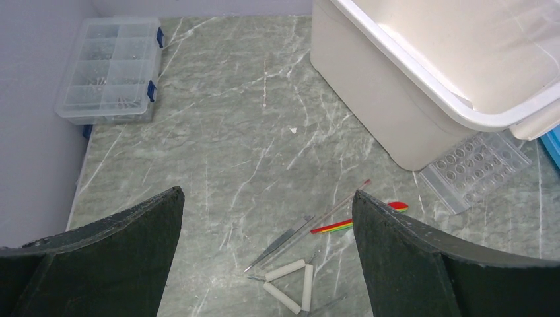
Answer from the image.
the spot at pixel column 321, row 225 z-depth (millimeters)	401
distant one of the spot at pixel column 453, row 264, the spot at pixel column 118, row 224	spot at pixel column 118, row 224
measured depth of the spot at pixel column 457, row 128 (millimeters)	300
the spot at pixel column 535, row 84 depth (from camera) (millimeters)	373
